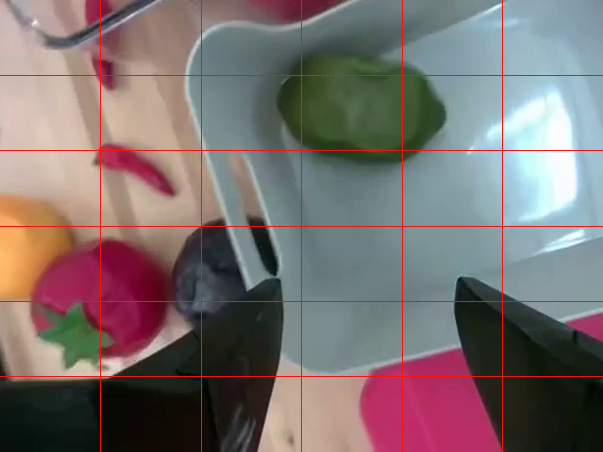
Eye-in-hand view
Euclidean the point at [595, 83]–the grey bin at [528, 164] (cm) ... 5
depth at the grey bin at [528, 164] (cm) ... 19
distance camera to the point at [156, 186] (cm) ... 26
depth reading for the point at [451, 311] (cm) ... 16
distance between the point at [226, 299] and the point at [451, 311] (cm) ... 10
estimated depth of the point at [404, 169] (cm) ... 21
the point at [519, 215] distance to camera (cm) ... 19
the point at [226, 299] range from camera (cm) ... 19
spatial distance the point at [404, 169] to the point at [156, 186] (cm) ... 15
